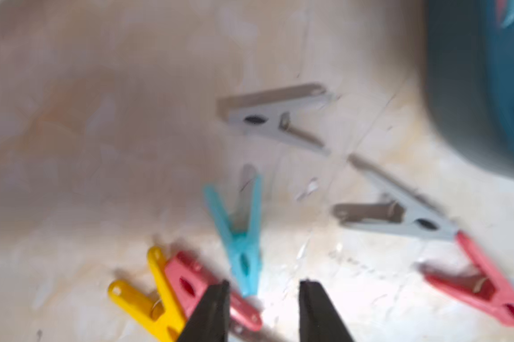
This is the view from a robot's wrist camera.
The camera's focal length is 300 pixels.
Need the vertical delta between the gripper's pointing axis and the yellow clothespin at (160, 316) in tool coordinates.
Options: 5.9cm down | 5.9cm up
=> 5.9cm down
Tool tip moves 1cm along its heading. Still short of the yellow clothespin at (160, 316) afterwards?
Options: Yes | No
=> Yes
Question for the scene: gripper goes 10cm ahead in its facing direction — is the grey clothespin at (404, 216) still beyond it?
Options: No | Yes
=> No
To get my fingers lined up with the yellow clothespin at (160, 316), which way and how far do I move sideways?
Options: 5.0cm to the right | 5.0cm to the left
=> 5.0cm to the left
From the jaws, how far left or right is the grey clothespin at (404, 216)?
Options: 7.0cm to the right | 7.0cm to the left
=> 7.0cm to the right
